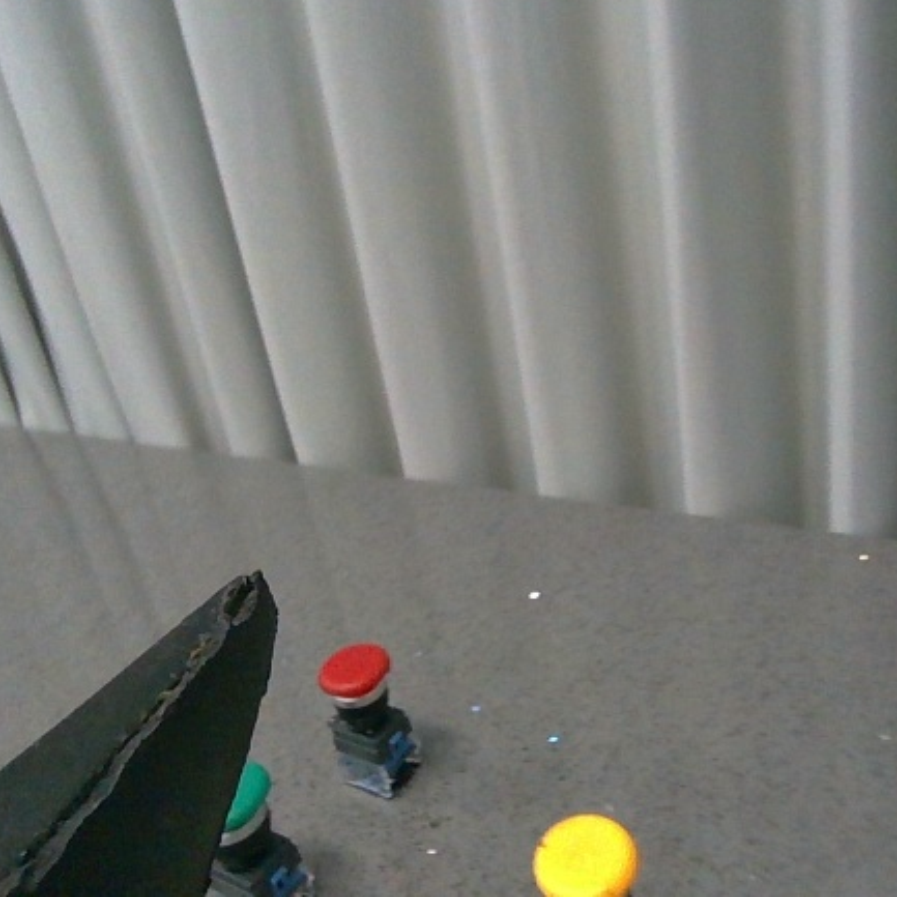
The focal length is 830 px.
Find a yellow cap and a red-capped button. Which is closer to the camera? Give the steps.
Yellow cap: pixel (585, 856), depth: about 30.5 cm
Red-capped button: pixel (355, 670), depth: about 42.5 cm
Compare the depths: 30.5 < 42.5
Closer: yellow cap
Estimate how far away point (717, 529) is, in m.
0.649
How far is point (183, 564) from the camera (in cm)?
73.1
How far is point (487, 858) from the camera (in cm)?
39.9
